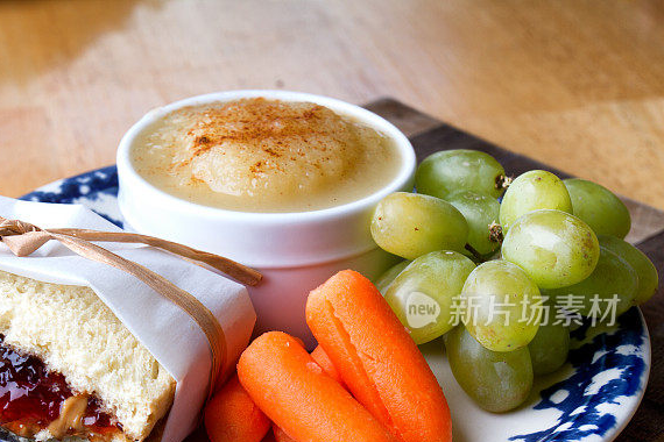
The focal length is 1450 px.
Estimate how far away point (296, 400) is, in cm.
38.2
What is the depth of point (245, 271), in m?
0.42
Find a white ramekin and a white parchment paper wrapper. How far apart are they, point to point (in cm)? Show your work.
White ramekin: at (269, 233), depth: about 41.9 cm
White parchment paper wrapper: at (107, 284), depth: about 38.3 cm
Offset across the image: about 4.7 cm
Depth offset = 41.9 - 38.3 = 3.6 cm
Distance = sqrt(offset across the image^2 + depth offset^2) = sqrt(4.7^2 + 3.6^2) = 5.9 cm
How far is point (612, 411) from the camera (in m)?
0.39
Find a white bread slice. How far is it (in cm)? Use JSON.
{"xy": [7, 314], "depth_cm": 39.2}
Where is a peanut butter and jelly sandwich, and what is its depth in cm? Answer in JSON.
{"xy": [12, 346], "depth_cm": 39.1}
